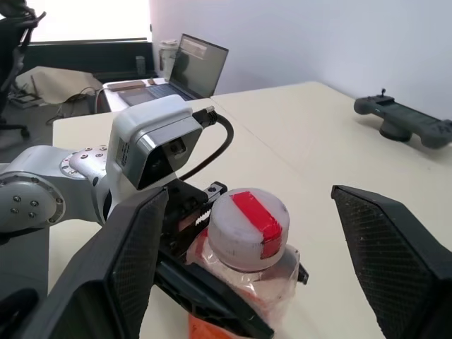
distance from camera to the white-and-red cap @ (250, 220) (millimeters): 122
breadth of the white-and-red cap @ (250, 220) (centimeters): 3.5
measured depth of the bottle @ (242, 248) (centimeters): 11.8
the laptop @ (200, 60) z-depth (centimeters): 109.0
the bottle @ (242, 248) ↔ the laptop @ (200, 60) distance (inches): 42.5
